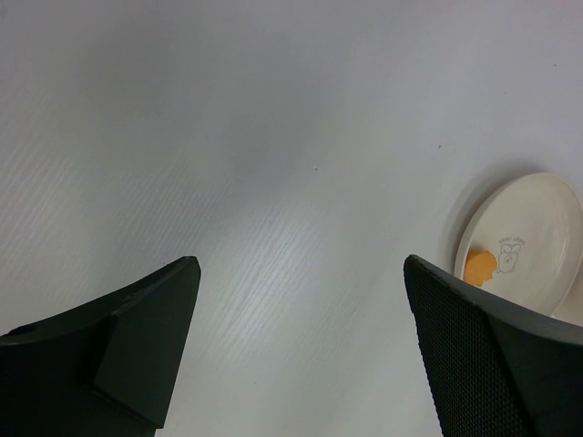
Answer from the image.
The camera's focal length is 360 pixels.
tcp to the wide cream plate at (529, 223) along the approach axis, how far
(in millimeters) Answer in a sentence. The remaining forward travel before the fingers are even with the wide cream plate at (529, 223) is 180mm.
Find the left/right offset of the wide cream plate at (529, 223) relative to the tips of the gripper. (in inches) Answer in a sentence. Compared with the fingertips, the wide cream plate at (529, 223) sits off to the side by 10.5in right.
